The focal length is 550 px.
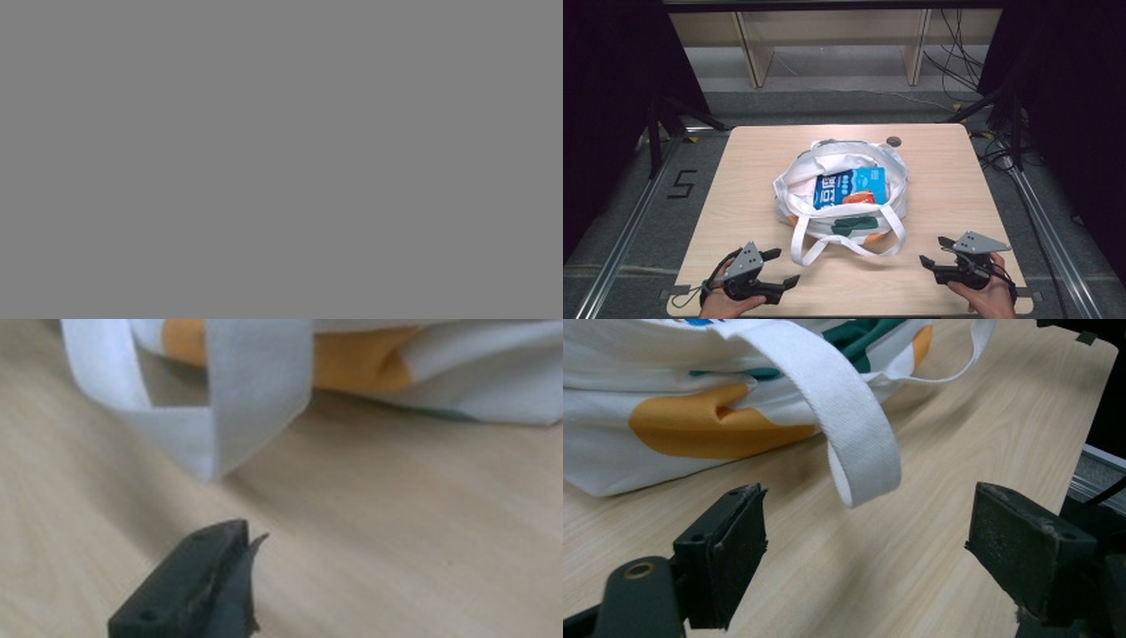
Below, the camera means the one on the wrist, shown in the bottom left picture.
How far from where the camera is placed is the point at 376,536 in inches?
7.50

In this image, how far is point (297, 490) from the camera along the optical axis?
0.694 ft

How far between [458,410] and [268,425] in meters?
0.11

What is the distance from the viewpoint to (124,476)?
23.3 cm

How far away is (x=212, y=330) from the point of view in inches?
4.94

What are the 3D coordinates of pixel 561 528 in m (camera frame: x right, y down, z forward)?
(0.098, 0.017, 0.178)

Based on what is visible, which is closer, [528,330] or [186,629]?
[186,629]

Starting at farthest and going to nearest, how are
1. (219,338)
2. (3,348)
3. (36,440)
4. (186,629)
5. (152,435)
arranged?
(3,348) > (36,440) > (152,435) > (219,338) > (186,629)

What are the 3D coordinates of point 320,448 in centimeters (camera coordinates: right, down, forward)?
(1.7, -1.2, 22.4)

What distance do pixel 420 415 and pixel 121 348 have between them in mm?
118

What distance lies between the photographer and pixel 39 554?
212 millimetres

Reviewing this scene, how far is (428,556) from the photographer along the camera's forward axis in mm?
181

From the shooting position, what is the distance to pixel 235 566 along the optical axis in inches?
3.61

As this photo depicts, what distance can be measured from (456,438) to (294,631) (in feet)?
0.34

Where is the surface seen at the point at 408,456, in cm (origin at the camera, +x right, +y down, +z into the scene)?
(5.1, -0.9, 21.3)

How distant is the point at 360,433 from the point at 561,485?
8.2 cm

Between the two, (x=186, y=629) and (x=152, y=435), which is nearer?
(x=186, y=629)

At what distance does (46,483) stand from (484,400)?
17.8 cm

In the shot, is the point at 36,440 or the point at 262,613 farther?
the point at 36,440

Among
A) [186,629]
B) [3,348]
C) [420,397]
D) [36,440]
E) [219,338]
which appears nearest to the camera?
[186,629]

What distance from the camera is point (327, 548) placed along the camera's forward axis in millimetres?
191

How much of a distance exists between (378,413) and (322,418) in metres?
0.02

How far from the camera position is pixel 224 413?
0.13m
